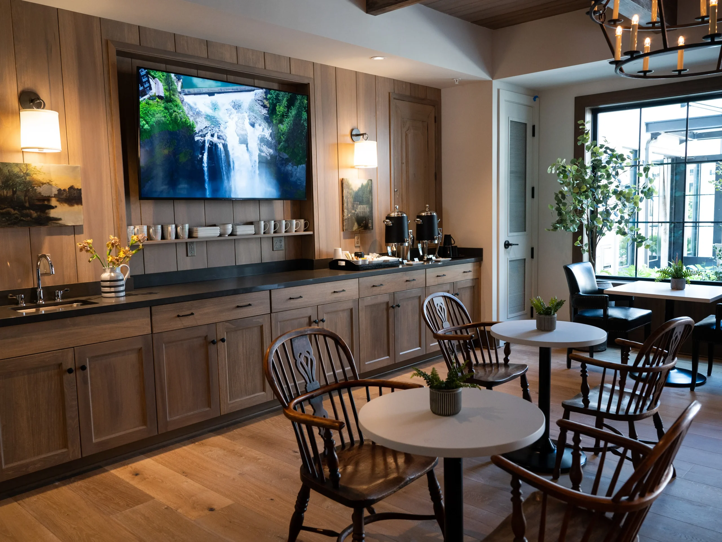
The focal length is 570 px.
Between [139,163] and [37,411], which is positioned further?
[139,163]

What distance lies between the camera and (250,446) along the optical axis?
3.44 metres

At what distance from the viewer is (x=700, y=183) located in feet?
17.7

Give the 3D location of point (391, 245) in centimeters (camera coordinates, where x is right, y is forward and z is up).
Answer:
(28, 521, 23)

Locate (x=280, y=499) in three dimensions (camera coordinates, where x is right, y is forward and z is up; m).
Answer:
(-0.40, 2.79, -1.12)

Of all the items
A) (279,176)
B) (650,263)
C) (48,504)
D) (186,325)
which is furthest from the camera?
(650,263)

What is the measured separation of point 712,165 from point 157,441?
528cm

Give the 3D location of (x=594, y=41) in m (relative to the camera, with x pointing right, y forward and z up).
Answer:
(2.01, 4.89, 1.97)

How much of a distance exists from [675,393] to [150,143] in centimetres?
411

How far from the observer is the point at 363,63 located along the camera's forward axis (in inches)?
187

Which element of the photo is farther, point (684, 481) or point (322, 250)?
point (322, 250)

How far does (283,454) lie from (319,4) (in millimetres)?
2981

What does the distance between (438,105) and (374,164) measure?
137 cm

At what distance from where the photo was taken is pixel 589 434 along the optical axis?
178 centimetres

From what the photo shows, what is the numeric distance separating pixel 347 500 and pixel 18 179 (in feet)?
8.40

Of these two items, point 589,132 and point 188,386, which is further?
point 589,132

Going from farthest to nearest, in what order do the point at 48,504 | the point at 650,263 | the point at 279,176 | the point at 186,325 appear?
the point at 650,263 → the point at 279,176 → the point at 186,325 → the point at 48,504

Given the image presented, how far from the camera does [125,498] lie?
2.81 metres

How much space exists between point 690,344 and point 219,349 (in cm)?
427

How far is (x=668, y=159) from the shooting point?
5.53m

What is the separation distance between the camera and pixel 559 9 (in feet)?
16.2

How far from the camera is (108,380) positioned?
124 inches

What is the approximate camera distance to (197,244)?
4.09 metres
